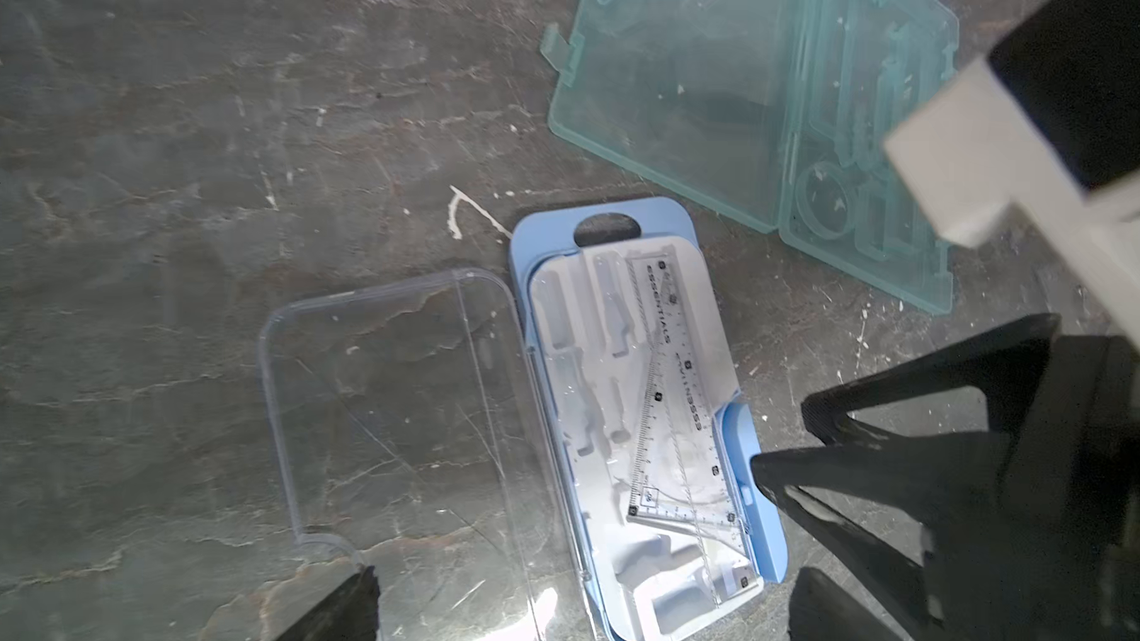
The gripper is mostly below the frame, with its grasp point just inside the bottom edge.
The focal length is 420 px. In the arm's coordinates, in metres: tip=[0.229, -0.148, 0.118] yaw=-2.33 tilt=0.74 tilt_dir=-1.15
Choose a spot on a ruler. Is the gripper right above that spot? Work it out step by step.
Ruler: at (681, 499)
Where the gripper would land: (510, 526)
Error right in the image ≈ 0.081 m
Error up in the image ≈ 0.011 m
Image right, in the arm's axes = (cos(yaw), sin(yaw)) = (cos(-2.33), sin(-2.33)) = (-0.688, -0.725)
Image up, in the arm's axes = (-sin(yaw), cos(yaw)) = (0.725, -0.688)
Move = error right × image right + error up × image up = 0.081 × (-0.688, -0.725) + 0.011 × (0.725, -0.688) = (-0.048, -0.066) m
Goal = tip + move = (0.229, -0.148) + (-0.048, -0.066) = (0.181, -0.214) m
Length of the move = √((-0.048)² + (-0.066)²) = 0.082 m
Lined up (within 0.02 m)? 0.082 ≥ 0.02, so no
